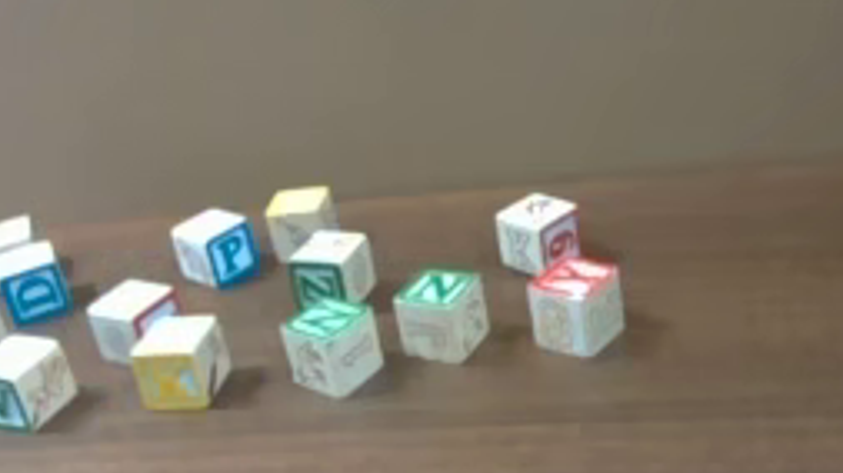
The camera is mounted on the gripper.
1. For my lab report, what is the width of the pale cube @ (441, 311)?
4.0 cm
